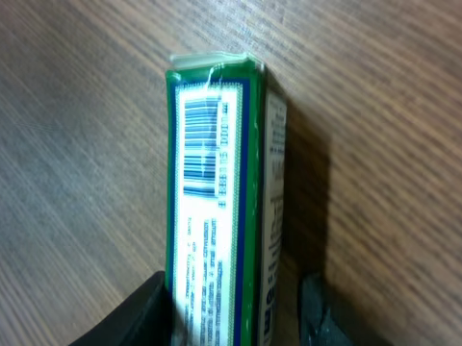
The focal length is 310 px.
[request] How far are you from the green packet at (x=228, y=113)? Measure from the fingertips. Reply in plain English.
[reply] The Euclidean distance from the gripper fingertips to the green packet at (x=228, y=113) is 5.3 centimetres.
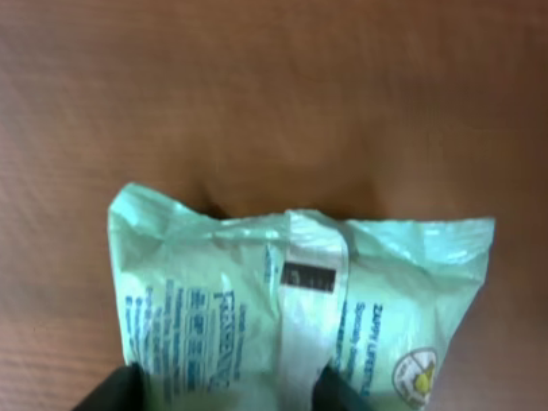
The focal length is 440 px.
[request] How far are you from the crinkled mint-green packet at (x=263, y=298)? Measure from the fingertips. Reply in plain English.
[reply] The Euclidean distance from the gripper fingertips to the crinkled mint-green packet at (x=263, y=298) is 2.2 centimetres.
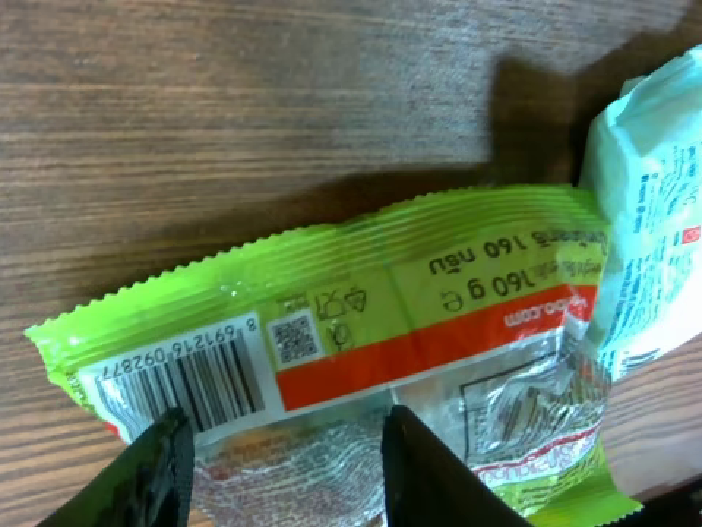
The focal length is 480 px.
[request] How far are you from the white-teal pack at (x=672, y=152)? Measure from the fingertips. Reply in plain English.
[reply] The Euclidean distance from the gripper fingertips to the white-teal pack at (x=672, y=152) is 10.6 centimetres.
